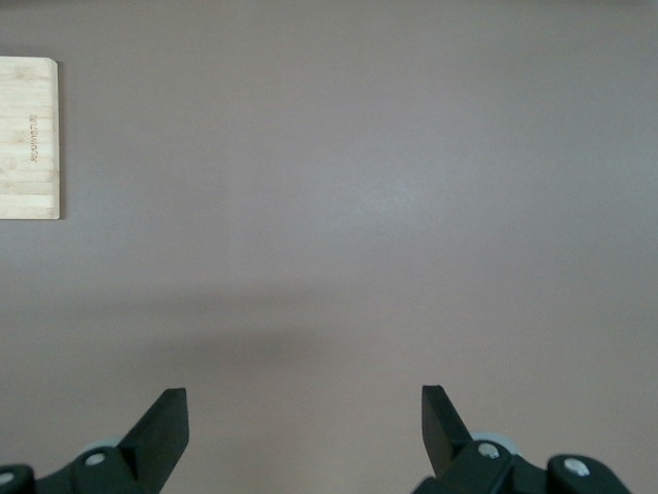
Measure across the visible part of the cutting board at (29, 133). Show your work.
Real span ≈ 23.6 cm
Edges: (29, 58), (29, 218)
Span in the image = 218 - 58 = 160 px
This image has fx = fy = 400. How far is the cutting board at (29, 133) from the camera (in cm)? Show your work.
Distance from the camera = focal length × real span / span in the image = 400 × 23.6 / 160 = 59.0 cm
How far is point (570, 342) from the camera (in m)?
0.621
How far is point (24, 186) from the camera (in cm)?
58.7
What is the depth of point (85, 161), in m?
0.599
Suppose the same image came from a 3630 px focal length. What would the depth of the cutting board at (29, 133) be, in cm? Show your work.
Distance from the camera = focal length × real span / span in the image = 3630 × 23.6 / 160 = 535.4 cm
